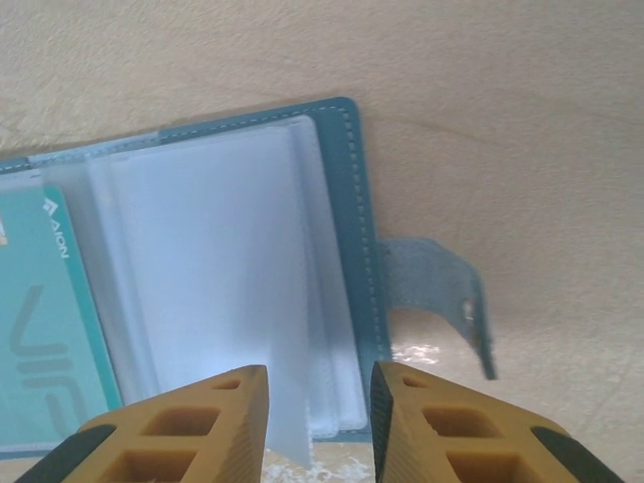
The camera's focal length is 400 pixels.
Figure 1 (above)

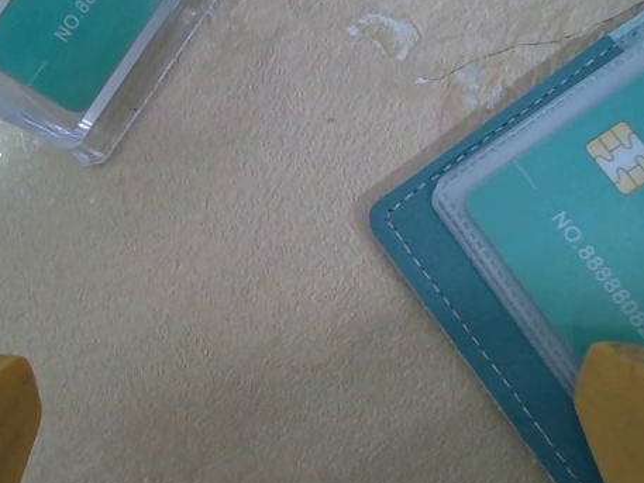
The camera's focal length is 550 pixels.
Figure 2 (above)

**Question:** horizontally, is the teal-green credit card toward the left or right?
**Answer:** Right.

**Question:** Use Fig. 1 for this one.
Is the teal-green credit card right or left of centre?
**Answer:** Left.

